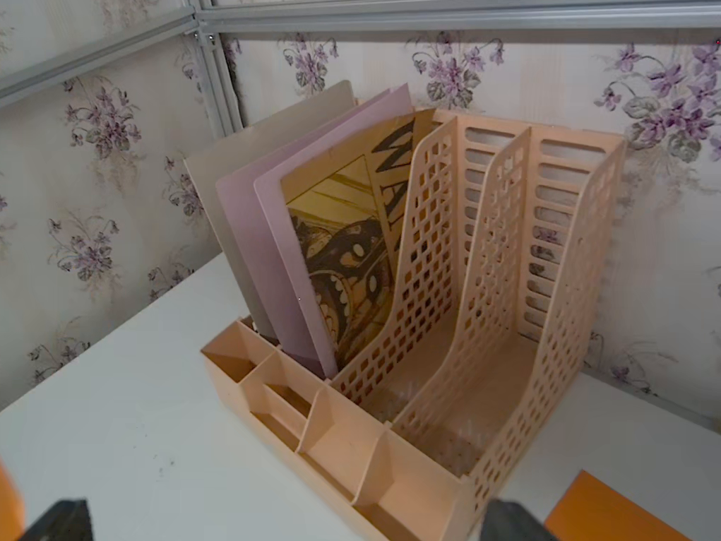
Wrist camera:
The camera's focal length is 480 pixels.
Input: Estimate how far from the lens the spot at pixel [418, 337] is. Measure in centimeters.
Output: 65.3 cm
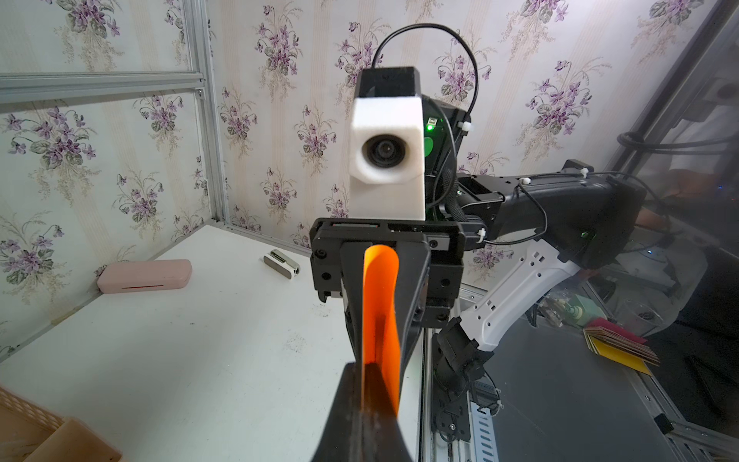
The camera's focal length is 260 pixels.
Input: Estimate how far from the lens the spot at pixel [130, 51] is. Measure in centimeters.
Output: 53.7 cm
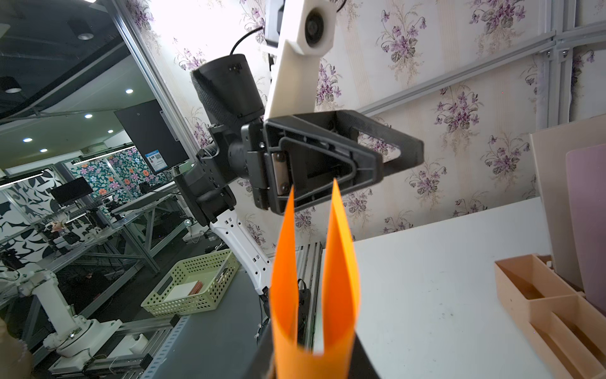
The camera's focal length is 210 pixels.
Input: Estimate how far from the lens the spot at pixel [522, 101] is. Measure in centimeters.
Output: 58.1 cm
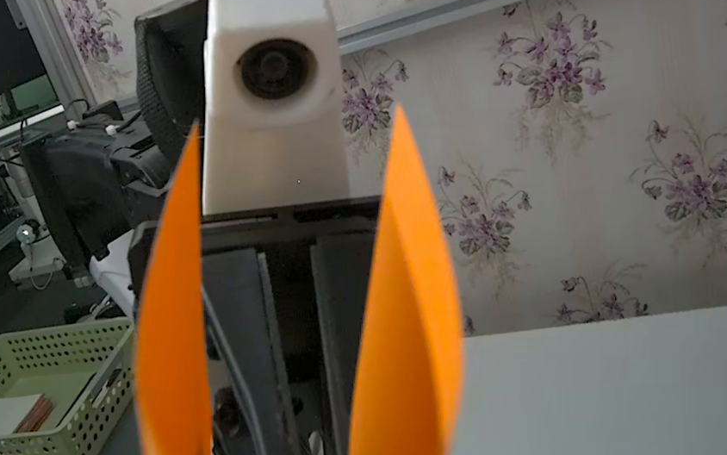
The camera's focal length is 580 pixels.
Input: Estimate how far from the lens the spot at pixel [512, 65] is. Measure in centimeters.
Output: 68.6 cm
